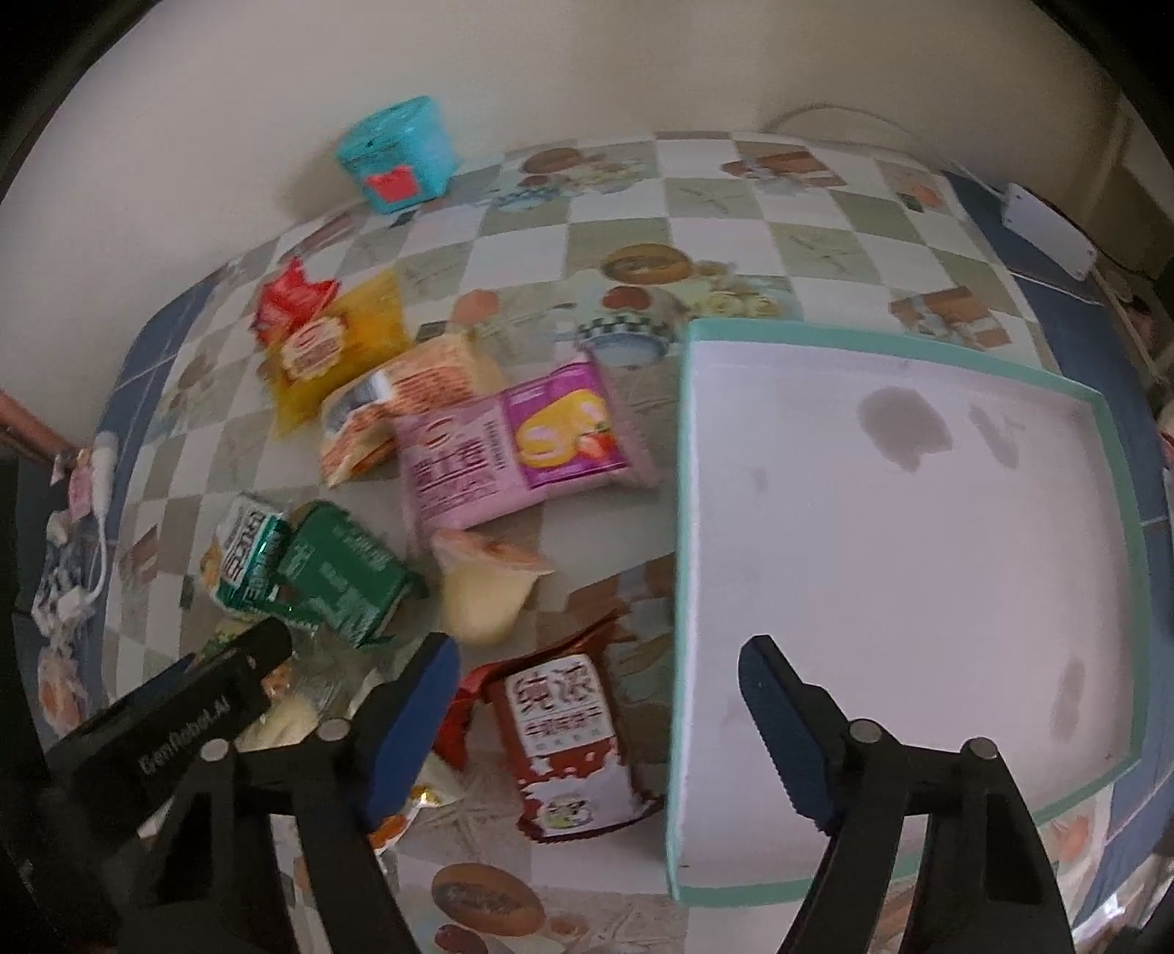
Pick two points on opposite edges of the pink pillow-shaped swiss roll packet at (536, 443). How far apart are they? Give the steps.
Physical size: about 9.9 cm
Endpoints: (402, 481), (628, 418)
Apparent size = sqrt((628 - 402)^2 + (481 - 418)^2) = 235 px
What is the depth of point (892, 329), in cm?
20.1
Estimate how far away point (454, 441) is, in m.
0.170
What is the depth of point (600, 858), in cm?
14.6
